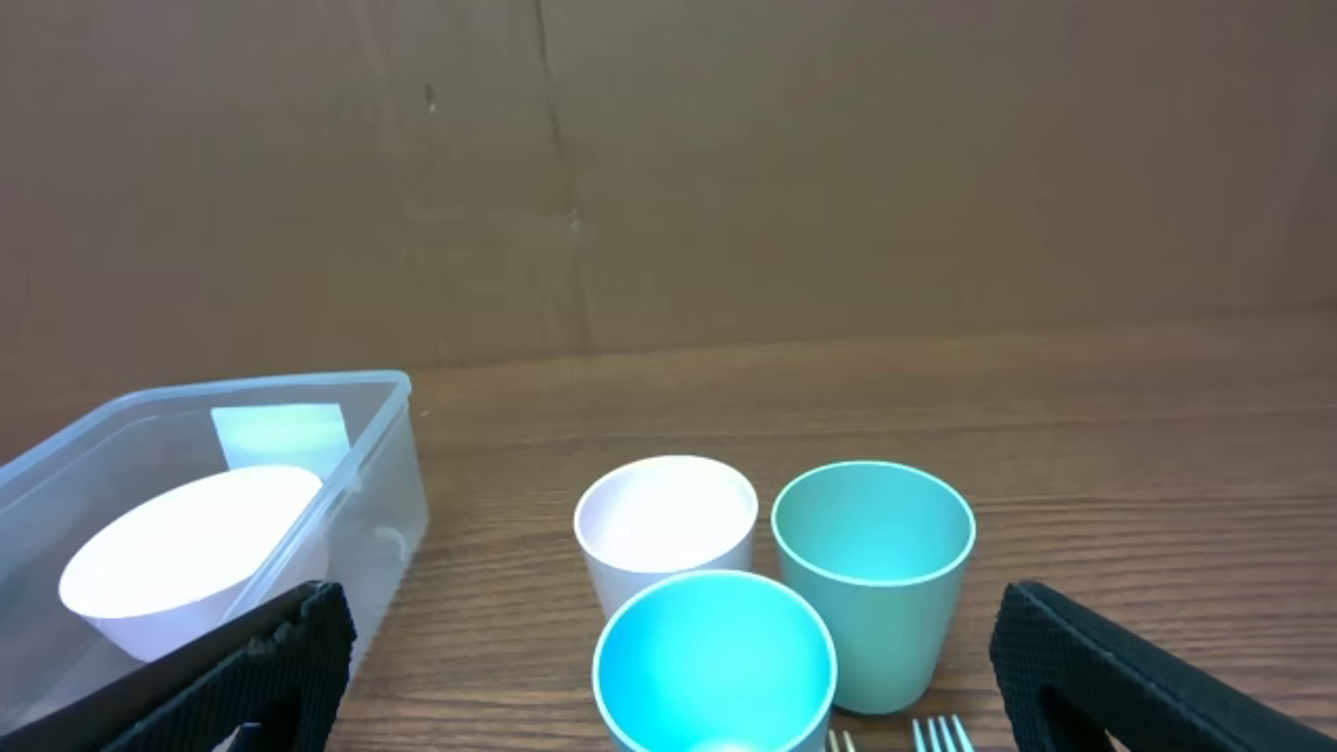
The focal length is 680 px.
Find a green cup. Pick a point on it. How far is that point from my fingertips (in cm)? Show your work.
Where the fingertips would meet: at (661, 622), depth ≈ 9.5 cm
Green cup: at (870, 521), depth ≈ 30.6 cm
Ahead = object depth - fingertip depth = 30.6 - 9.5 = 21.1 cm
Right of the fingertips ≈ 9.4 cm
Down from the fingertips ≈ 3.2 cm
Straight-line distance = √(ahead² + right² + down²) = √(21.1² + 9.4² + 3.2²) = 23.3 cm
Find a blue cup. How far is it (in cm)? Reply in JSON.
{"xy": [717, 650], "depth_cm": 25.2}
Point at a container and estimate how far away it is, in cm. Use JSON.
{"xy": [318, 420], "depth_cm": 40.4}
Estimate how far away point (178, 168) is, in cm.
58.0
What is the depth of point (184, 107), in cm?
55.8
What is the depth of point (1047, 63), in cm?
51.6
